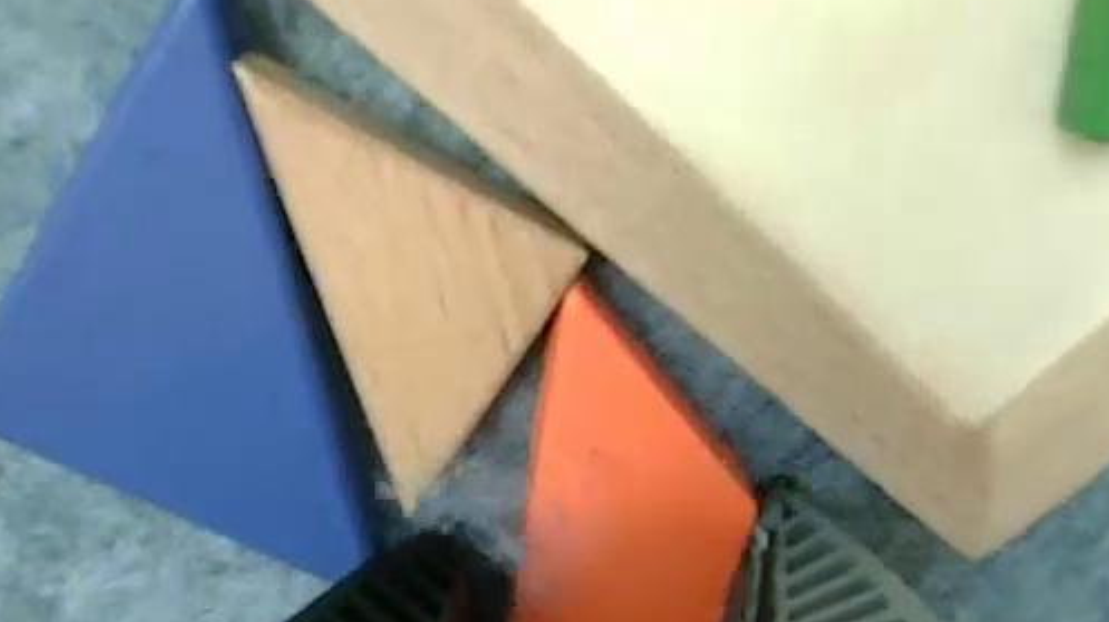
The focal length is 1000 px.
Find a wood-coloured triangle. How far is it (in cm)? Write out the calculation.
Location: (409, 279)
Edges: (315, 289), (525, 206)
Size in the image = √((525 − 315)² + (289 − 206)²) = 226 px
Actual size ≈ 2.1 cm
Distance from the camera = focal length × actual size / size in the image = 1000 × 2.1 / 226 = 9.3 cm
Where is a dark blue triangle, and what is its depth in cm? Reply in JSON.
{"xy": [164, 335], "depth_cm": 9.2}
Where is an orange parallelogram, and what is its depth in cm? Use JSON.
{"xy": [619, 569], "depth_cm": 11.0}
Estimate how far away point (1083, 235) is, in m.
0.100
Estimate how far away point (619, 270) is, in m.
0.102
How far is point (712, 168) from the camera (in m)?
0.093
